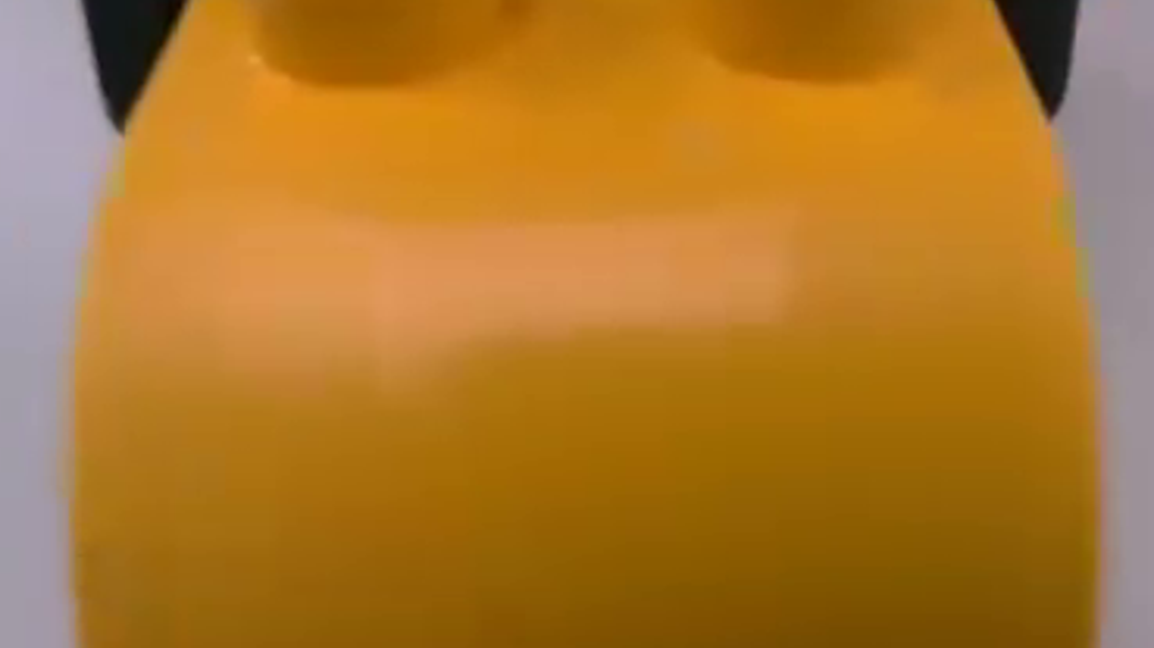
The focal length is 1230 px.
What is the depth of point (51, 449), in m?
0.129
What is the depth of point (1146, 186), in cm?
15.4
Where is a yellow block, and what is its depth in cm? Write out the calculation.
Position in the image: (583, 468)
Edges: (83, 331), (1083, 299)
Size in pixels = √((1083 - 83)² + (331 - 299)²) = 1001 px
Actual size ≈ 3.3 cm
Distance = focal length × actual size / size in pixels = 1230 × 3.3 / 1001 = 4.1 cm
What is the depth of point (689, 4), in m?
0.049
